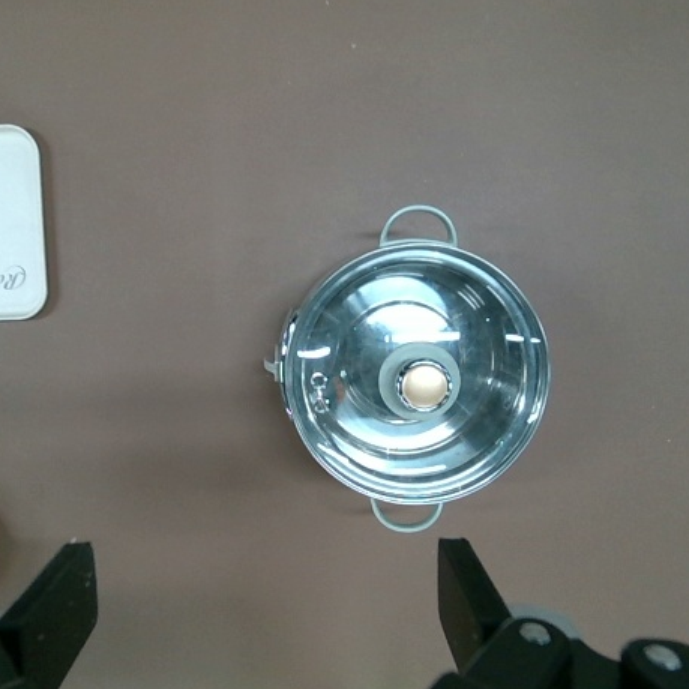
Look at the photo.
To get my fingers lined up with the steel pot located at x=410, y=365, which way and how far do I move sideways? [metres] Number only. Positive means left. -0.100
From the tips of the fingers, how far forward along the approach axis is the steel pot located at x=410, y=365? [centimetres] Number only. 31.8
